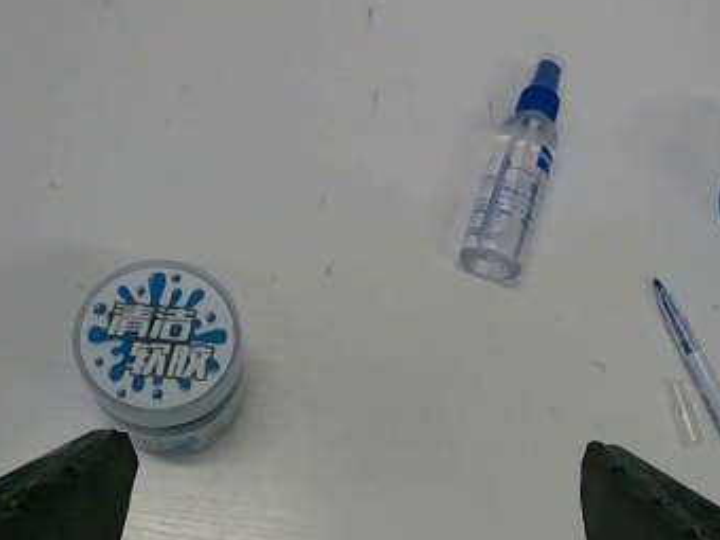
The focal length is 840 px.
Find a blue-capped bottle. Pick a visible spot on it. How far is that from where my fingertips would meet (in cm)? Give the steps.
Where the fingertips would meet: at (351, 456), depth ≈ 14.9 cm
Blue-capped bottle: at (500, 227), depth ≈ 40.4 cm
Forward = object depth − fingertip depth = 40.4 − 14.9 = 25.5 cm
Right of the fingertips ≈ 6.2 cm
Down from the fingertips ≈ -8.2 cm
Total distance = √(forward² + right² + down²) = √(25.5² + 6.2² + (-8.2)²) = 27.5 cm
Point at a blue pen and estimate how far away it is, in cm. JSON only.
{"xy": [697, 367], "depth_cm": 42.4}
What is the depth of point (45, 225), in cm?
39.8
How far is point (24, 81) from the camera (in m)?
0.421
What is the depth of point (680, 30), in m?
0.497
